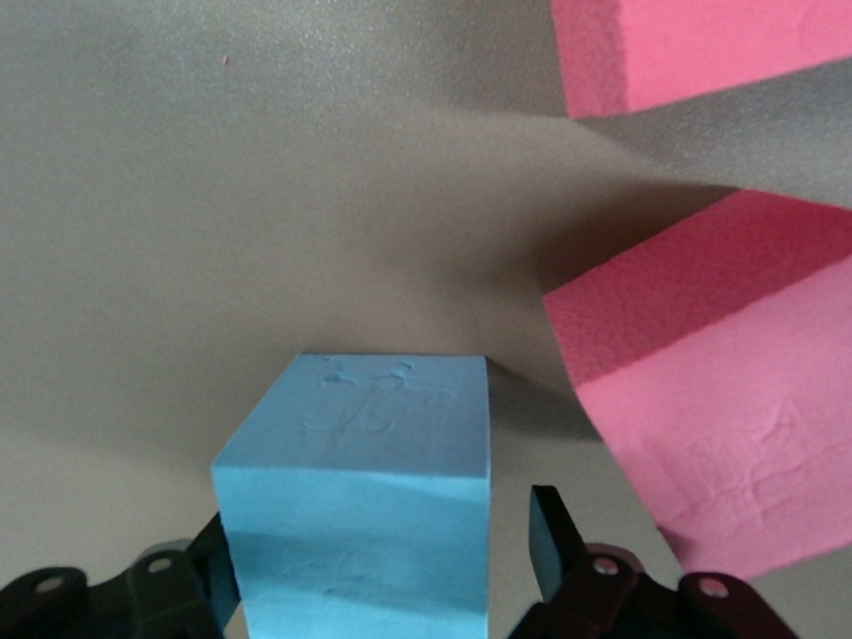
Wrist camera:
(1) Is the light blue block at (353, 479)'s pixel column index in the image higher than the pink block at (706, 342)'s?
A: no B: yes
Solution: A
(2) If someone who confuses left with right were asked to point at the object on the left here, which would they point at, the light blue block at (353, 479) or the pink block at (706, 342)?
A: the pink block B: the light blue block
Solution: A
